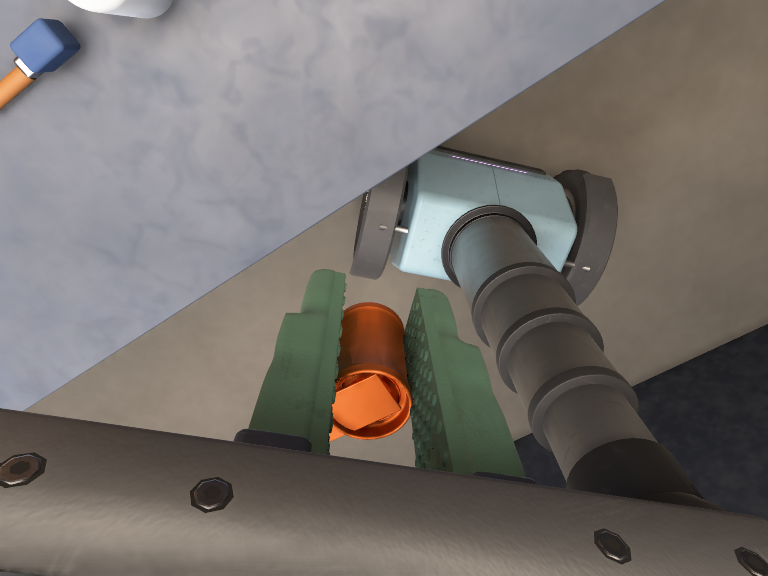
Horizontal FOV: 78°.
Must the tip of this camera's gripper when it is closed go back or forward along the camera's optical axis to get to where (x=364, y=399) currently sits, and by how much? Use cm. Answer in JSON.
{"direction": "back", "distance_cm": 2.7}

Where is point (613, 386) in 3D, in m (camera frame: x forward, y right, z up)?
(0.525, 0.252, -0.108)

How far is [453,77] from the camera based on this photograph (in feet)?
1.30

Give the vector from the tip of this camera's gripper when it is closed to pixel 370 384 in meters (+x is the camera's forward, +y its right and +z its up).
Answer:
(-0.029, -0.001, -0.019)

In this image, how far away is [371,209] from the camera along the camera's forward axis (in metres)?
0.96

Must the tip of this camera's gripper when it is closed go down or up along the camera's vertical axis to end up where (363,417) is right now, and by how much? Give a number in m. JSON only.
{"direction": "down", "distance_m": 0.029}

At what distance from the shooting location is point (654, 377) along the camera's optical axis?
1.61 metres

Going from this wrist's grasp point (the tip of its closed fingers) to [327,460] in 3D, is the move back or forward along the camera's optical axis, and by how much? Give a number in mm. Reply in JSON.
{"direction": "back", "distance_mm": 89}

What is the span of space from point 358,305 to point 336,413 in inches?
1.42

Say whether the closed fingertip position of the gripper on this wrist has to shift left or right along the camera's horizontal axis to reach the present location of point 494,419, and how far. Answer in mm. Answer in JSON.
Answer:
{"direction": "right", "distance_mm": 26}

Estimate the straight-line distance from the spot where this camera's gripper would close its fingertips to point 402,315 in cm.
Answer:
133.3

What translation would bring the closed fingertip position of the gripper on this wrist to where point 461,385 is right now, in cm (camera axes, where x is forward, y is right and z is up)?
(-4.6, 2.0, -1.6)

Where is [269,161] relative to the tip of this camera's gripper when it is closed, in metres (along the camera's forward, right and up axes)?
(0.272, -0.099, 0.118)

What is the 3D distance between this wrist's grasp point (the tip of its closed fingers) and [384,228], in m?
0.83

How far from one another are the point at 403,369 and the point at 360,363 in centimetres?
1.4

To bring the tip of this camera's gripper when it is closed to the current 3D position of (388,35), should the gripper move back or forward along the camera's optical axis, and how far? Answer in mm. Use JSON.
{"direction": "forward", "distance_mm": 229}

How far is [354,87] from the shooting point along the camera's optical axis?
399mm

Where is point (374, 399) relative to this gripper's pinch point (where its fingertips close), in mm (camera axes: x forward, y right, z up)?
(-26, 0, -23)

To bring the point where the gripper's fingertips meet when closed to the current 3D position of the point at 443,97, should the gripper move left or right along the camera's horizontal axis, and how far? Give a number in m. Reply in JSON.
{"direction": "right", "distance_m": 0.053}

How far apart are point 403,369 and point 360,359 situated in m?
0.01
